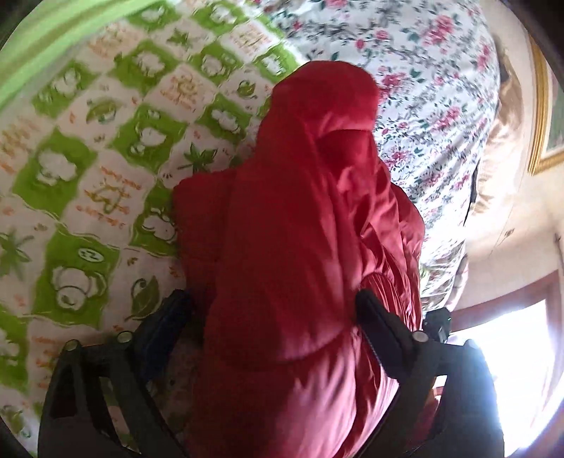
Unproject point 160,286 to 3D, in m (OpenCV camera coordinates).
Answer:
(-0.060, 0.030, 0.104)

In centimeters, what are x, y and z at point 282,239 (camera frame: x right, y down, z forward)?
(0.4, 0.3, 8.4)

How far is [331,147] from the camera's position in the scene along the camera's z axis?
0.11 meters

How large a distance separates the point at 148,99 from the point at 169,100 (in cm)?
1.6

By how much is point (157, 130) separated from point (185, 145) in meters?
0.02

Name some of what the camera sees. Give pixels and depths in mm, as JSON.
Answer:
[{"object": "green-and-white checked blanket", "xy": [105, 148], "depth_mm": 89}, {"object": "floral quilt", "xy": [433, 105], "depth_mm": 204}, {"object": "red puffer jacket", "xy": [302, 218], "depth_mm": 86}]

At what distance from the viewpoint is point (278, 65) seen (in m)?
0.17

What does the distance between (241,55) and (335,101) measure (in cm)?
12.0

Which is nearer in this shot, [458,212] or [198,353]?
[198,353]

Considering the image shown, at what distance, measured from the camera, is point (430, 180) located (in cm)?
34.1

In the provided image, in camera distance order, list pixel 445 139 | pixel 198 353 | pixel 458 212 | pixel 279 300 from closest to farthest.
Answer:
pixel 279 300
pixel 198 353
pixel 445 139
pixel 458 212

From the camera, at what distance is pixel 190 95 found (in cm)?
12.8

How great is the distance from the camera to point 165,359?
7.5 centimetres

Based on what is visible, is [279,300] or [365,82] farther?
[365,82]

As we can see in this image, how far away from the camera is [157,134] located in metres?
0.11

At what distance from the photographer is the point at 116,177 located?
0.09 metres

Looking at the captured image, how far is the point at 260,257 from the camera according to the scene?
0.08m

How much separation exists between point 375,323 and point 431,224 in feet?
1.84
